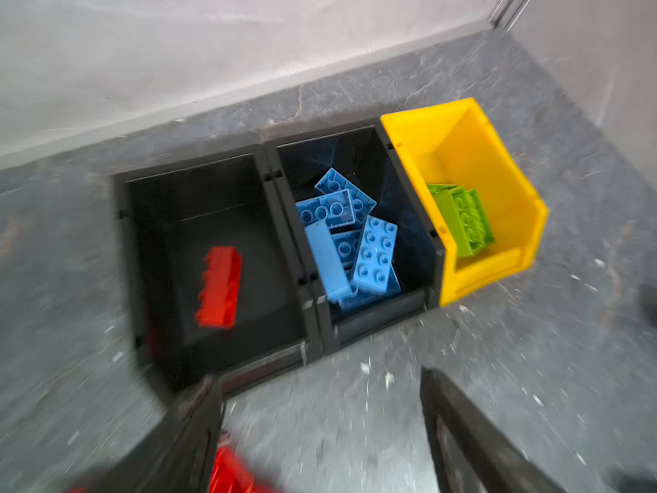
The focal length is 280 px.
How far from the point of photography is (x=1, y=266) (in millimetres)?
242

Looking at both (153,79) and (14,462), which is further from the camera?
(153,79)

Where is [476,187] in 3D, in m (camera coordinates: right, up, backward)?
(0.170, 0.065, -0.319)

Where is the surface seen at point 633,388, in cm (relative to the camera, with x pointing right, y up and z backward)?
(32.3, -14.1, -30.4)

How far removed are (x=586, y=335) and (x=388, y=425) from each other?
0.812ft

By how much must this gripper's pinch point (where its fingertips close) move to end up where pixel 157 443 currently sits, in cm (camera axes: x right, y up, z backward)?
(-3.7, 0.4, 3.1)

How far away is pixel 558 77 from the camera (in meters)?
0.454

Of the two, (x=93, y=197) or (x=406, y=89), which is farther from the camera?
(x=406, y=89)

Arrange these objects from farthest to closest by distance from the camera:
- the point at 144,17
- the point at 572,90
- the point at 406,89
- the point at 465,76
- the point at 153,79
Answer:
the point at 572,90, the point at 465,76, the point at 406,89, the point at 153,79, the point at 144,17

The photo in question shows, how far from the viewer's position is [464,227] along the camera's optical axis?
28.3 cm

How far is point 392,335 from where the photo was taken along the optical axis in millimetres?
280

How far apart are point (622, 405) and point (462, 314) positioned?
0.181m

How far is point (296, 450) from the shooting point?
238 mm

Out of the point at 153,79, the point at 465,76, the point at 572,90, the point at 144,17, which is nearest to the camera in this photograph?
the point at 144,17

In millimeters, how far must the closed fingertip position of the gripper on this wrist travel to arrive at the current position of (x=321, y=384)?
174

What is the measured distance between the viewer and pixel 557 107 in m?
0.429

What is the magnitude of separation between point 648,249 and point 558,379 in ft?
0.763

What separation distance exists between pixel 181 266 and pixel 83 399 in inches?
4.70

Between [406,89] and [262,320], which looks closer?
[262,320]

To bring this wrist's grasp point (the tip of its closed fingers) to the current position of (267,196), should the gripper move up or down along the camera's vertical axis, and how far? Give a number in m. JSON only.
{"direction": "up", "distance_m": 0.084}

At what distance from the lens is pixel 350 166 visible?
0.306 metres

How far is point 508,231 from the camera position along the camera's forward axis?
29.8cm

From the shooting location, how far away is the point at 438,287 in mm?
251

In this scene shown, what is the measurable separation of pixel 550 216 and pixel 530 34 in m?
0.380

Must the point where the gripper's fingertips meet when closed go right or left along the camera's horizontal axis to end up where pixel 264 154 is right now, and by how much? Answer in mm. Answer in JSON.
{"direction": "left", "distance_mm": 52}

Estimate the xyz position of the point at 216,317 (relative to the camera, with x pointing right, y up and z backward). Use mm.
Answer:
(-92, -53, -226)

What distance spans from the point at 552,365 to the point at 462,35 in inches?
18.53
